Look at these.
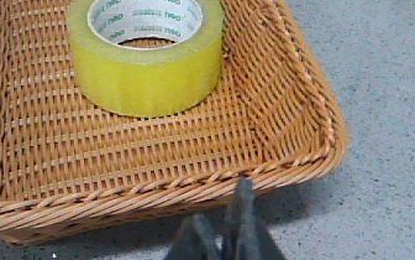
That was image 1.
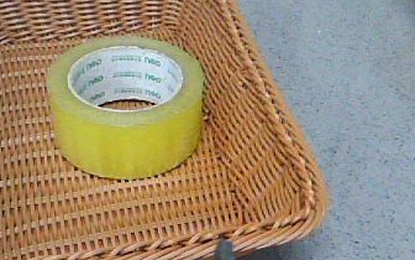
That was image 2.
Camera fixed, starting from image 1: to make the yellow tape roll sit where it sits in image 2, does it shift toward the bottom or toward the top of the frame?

toward the bottom

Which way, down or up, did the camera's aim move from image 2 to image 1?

down

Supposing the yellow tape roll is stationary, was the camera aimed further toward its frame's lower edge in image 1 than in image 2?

yes

